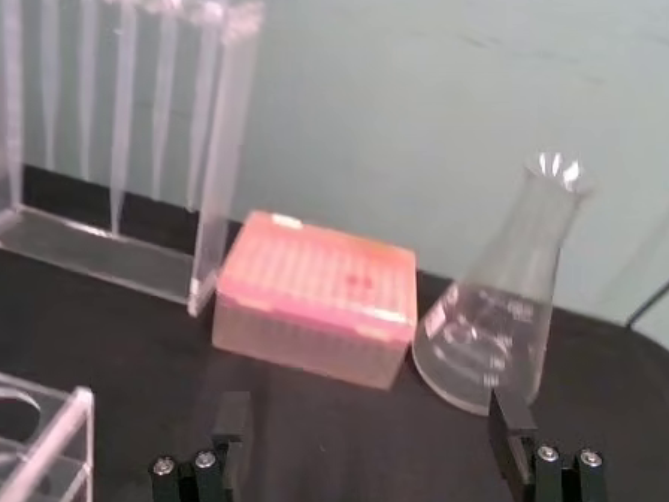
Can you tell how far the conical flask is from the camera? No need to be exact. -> 34 centimetres.
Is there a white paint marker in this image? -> No.
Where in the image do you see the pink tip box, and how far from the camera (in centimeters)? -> 315,299, 33 centimetres
